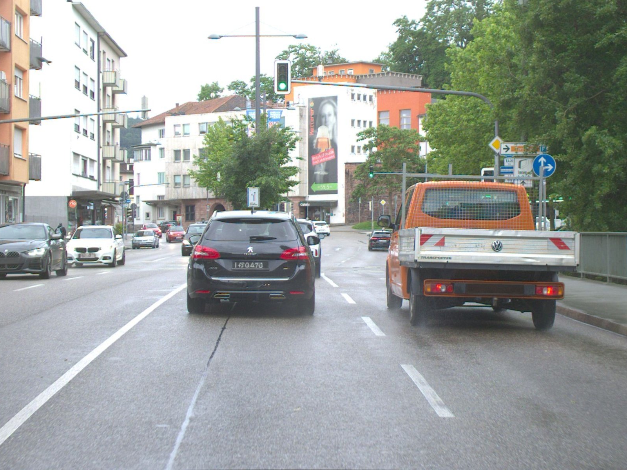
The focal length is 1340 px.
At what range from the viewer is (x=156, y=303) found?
1926 cm

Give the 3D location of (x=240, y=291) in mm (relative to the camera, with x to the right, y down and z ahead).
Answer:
(-953, 729, 17493)

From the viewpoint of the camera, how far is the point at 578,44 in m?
38.6

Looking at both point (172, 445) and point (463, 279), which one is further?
point (463, 279)

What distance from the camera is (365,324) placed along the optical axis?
16.4 m

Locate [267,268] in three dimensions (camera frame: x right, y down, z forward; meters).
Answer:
(-0.60, 0.43, 17.39)

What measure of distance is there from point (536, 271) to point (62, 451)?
10255mm

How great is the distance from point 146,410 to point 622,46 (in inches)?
1190

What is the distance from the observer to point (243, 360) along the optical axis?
1243 cm

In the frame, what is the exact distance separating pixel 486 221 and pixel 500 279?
2.13 m

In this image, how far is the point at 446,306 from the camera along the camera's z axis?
16.4 metres

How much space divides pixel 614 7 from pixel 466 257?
2275cm

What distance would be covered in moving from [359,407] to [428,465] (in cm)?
203

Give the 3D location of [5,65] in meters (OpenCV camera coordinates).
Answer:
(-13.75, -7.53, 59.75)

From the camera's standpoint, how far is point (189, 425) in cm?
907

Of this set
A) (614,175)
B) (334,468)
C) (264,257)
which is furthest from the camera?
(614,175)

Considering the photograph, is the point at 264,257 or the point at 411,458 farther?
the point at 264,257

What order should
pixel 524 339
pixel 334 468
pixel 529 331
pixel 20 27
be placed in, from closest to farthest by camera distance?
pixel 334 468 < pixel 524 339 < pixel 529 331 < pixel 20 27

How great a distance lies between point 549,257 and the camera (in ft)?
51.8

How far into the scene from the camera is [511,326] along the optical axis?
17023 mm

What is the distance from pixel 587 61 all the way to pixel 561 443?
30724 millimetres

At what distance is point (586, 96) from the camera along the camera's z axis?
123ft

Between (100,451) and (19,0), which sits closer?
(100,451)
